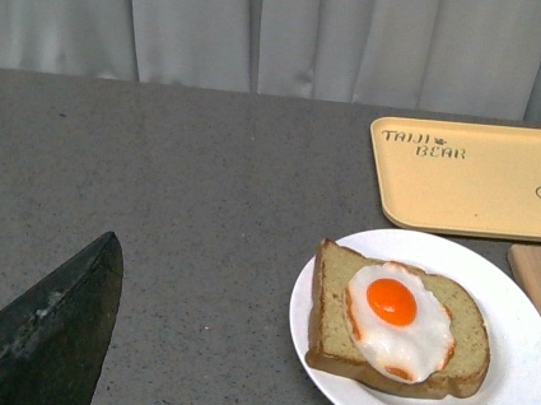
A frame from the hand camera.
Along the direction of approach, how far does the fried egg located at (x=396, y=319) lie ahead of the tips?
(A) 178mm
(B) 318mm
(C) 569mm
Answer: A
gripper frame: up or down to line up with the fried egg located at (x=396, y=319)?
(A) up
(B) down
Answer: B
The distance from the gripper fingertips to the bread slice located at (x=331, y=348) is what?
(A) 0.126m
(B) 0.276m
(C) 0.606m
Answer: B
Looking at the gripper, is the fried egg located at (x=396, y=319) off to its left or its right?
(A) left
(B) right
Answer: B
